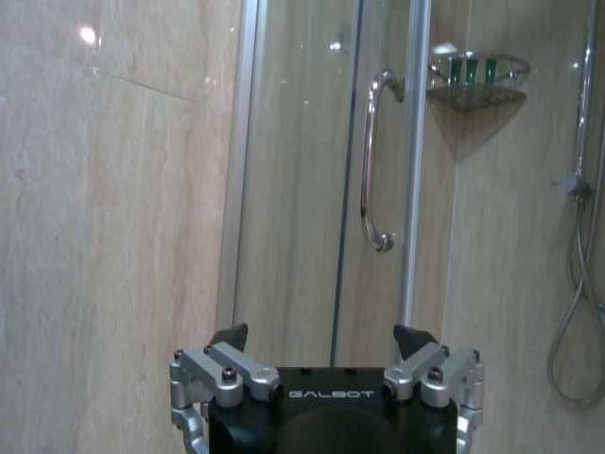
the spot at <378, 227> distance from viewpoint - 36.0 centimetres.
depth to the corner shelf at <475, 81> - 101.9 centimetres.
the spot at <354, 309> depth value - 37.6 centimetres.
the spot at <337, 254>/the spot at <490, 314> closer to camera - The spot at <337, 254>.
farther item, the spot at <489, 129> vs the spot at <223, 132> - The spot at <489, 129>.
